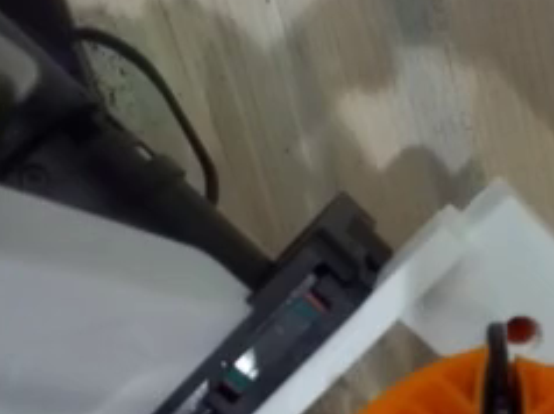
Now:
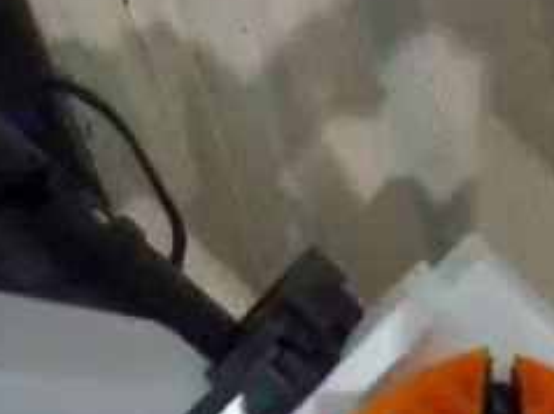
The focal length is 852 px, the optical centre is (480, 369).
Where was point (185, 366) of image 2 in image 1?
[225, 291]
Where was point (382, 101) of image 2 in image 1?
[399, 75]
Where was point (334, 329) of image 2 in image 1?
[367, 260]
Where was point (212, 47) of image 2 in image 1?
[234, 16]
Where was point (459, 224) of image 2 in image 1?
[475, 185]
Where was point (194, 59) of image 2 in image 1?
[216, 27]
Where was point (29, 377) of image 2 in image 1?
[94, 279]
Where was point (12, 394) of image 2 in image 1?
[79, 294]
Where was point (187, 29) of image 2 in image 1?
out of view
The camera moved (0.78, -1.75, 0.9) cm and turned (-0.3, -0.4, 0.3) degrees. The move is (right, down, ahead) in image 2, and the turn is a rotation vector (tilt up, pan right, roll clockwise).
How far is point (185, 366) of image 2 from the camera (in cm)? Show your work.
Match in image 1: (225, 291)
Lens distortion: small
Without the rotation = (225, 291) rotated by (0.3, 0.4, -0.3) degrees = (231, 288)
Disparity in y = 288 - 366 = -78 px
Pixels from centre = 288 - 369 = -81 px
Depth = (focal length * move down - pixels from centre * move ahead) / disparity = (852 * (-1.75) - (-81) * 0.9) / (-78) = (-1491 - (-72.9)) / (-78) = -1418.1 / (-78) = 18.2 cm
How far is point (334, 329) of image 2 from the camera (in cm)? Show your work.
Match in image 1: (367, 260)
Lens distortion: small
Without the rotation = (367, 260) rotated by (0.3, 0.4, -0.3) degrees = (372, 256)
Disparity in y = 256 - 329 = -73 px
Pixels from centre = 256 - 369 = -113 px
Depth = (focal length * move down - pixels from centre * move ahead) / disparity = (852 * (-1.75) - (-113) * 0.9) / (-73) = (-1491 - (-101.7)) / (-73) = -1389.3 / (-73) = 19.0 cm
